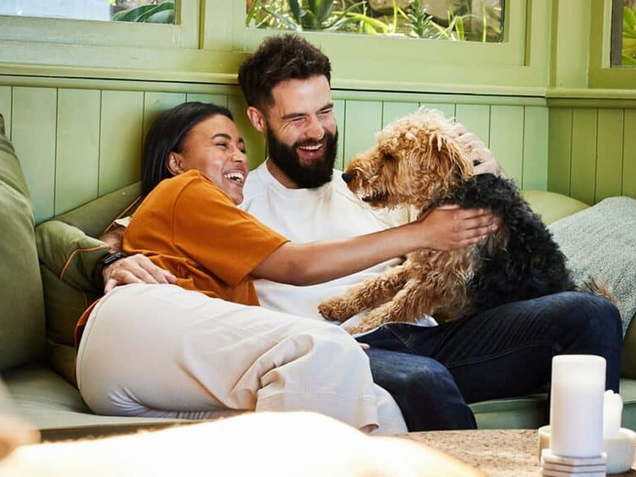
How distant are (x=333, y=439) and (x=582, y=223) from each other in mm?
2823

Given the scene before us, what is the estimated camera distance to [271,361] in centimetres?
201

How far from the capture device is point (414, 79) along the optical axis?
3.47m

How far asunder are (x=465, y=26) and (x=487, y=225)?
48.1 inches

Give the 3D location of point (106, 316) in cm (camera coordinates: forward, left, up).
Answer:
(211, 43, -16)

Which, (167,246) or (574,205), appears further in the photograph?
(574,205)

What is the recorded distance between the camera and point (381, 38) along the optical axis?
345 cm

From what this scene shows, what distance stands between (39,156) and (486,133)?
4.89 feet

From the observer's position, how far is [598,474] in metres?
1.33

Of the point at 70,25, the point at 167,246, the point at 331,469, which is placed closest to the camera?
the point at 331,469

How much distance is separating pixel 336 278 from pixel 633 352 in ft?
2.63

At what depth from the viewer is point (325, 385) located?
199 cm

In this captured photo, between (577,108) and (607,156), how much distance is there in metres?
0.22

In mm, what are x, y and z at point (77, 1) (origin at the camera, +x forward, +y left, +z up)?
(3103, 723, 713)

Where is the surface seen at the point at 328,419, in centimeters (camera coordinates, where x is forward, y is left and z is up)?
(32, 0, -6)

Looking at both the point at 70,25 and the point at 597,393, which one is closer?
the point at 597,393

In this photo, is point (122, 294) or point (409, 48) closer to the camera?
point (122, 294)

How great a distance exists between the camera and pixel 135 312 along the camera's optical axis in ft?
6.86

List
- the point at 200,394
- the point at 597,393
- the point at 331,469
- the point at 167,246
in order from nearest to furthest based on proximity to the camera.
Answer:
the point at 331,469
the point at 597,393
the point at 200,394
the point at 167,246

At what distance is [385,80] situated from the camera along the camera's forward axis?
3.43m

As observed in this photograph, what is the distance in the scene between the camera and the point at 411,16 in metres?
3.52

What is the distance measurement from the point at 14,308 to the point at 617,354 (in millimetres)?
1417

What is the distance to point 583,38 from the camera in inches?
142
